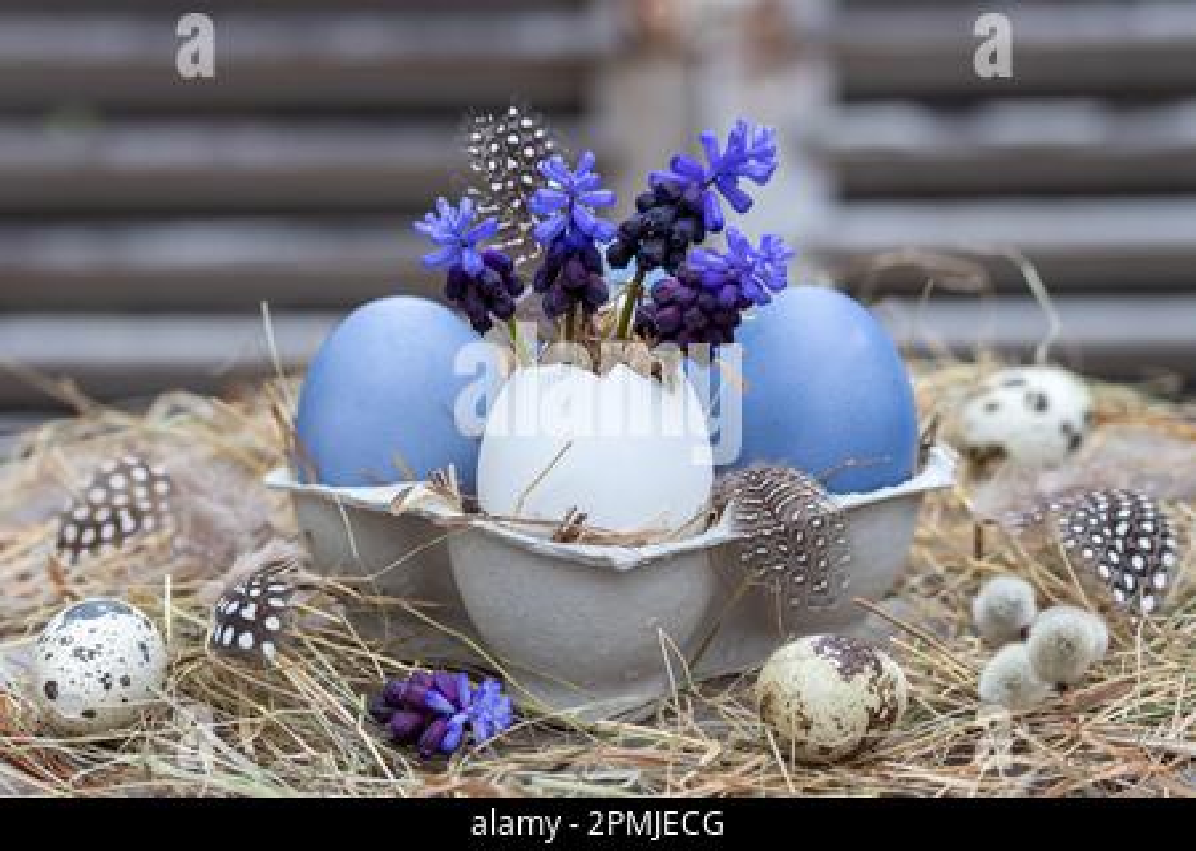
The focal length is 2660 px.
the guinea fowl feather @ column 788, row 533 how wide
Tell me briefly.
0.021m wide.
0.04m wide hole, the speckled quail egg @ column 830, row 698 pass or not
Yes
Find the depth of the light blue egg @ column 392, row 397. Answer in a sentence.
That's 0.539m.
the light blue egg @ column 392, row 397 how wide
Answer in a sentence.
I'd say 0.045m.
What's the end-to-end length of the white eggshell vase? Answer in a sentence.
It's 0.043m long.
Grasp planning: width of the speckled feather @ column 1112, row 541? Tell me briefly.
0.019m wide.
